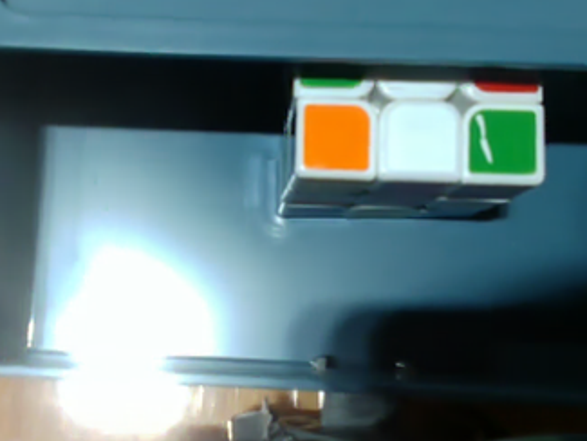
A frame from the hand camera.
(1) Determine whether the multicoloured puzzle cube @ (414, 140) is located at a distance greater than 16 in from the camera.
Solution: Nope.
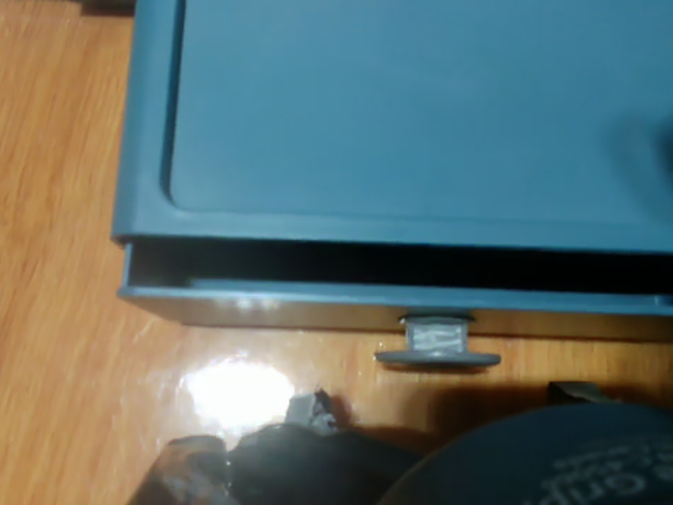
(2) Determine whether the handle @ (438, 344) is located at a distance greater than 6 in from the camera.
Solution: Yep.
